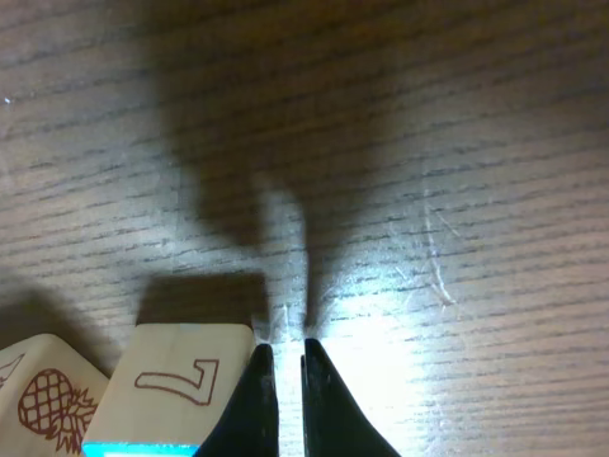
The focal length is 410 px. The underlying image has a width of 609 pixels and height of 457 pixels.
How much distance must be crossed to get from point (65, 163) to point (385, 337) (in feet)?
0.263

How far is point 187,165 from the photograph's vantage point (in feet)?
0.252

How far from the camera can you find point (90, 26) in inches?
2.49

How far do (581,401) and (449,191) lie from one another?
7.8 cm

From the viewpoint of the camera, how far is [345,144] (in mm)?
74

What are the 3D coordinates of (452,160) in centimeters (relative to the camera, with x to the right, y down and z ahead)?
(2.6, -1.2, 7.6)

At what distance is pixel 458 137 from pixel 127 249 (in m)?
0.070

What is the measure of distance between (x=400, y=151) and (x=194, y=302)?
5.7 centimetres

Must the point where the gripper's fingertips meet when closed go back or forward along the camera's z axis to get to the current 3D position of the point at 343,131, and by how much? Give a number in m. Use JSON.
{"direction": "back", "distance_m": 0.022}

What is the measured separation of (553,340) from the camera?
0.101 metres

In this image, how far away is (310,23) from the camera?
0.208 feet

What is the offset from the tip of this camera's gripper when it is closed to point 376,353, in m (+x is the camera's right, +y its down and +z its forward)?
(0.024, -0.003, 0.010)

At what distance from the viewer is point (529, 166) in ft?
0.251

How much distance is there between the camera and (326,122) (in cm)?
7.2

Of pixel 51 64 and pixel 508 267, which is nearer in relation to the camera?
pixel 51 64

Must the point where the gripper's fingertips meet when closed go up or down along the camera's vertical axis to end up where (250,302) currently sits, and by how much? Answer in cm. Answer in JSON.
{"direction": "up", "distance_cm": 1.7}

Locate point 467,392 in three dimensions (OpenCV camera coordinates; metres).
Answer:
(0.043, 0.044, 0.112)

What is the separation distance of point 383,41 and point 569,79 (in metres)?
0.031

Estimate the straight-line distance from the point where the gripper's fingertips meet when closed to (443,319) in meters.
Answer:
0.041

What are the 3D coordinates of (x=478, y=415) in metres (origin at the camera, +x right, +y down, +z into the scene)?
(0.049, 0.052, 0.118)

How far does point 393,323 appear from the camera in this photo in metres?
0.098

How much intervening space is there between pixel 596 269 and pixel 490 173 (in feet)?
0.114

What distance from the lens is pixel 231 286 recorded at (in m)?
0.093

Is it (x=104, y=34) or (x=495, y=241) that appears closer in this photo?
(x=104, y=34)
